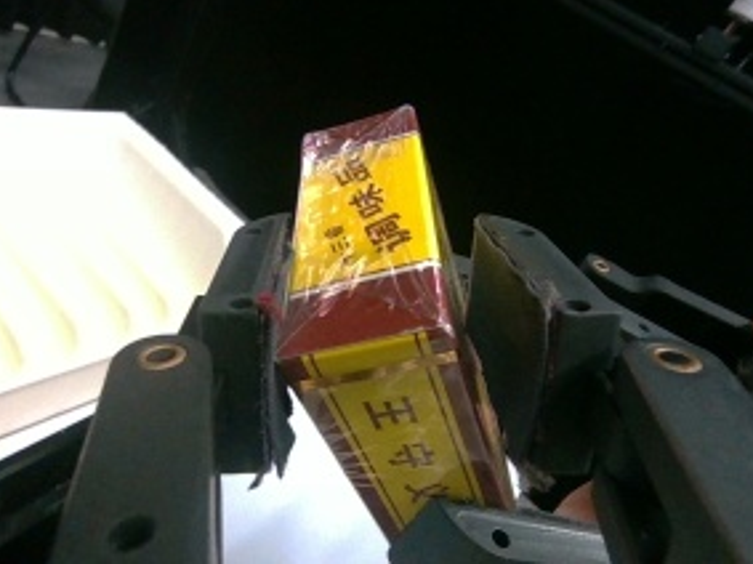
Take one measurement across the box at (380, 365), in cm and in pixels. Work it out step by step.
True span ≈ 7.4 cm
Endpoints: (322, 132), (417, 512)
Span in pixels = √((417 − 322)² + (512 − 132)²) = 392 px
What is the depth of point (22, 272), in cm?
26.6
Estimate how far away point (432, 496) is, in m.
0.10
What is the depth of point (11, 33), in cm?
221.7
